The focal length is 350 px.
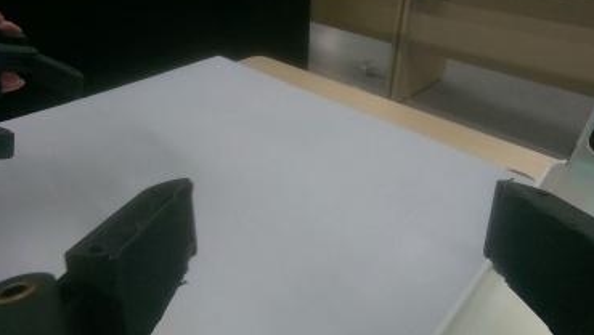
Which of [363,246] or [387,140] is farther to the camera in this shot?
[387,140]

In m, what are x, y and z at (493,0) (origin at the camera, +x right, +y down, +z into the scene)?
(0.784, -0.666, 1.364)

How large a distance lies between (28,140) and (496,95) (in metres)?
2.224

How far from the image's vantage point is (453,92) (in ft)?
6.723

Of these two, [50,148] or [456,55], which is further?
[456,55]

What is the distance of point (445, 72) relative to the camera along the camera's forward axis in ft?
7.445

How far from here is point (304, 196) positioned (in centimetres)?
34.9

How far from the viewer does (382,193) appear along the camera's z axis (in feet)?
1.150

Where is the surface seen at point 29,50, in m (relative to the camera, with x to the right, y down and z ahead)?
(-0.228, -0.100, 0.305)

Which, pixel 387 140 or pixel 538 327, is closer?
pixel 538 327

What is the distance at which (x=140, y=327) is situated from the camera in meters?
0.068

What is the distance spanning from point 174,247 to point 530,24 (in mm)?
1651

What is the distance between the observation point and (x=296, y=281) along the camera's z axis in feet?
0.885

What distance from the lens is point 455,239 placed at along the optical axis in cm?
29.8

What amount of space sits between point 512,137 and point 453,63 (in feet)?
3.109

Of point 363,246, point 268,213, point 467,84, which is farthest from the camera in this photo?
point 467,84

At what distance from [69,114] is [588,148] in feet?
1.888

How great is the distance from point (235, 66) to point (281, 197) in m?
0.366

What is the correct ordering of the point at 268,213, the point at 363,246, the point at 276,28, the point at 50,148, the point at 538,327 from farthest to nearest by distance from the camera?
1. the point at 276,28
2. the point at 50,148
3. the point at 268,213
4. the point at 363,246
5. the point at 538,327

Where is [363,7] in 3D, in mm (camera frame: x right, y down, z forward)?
(338, -812, 1760)

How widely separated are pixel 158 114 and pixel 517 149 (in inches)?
19.10

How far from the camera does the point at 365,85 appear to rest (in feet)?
6.935

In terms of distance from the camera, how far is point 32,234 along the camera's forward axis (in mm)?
316
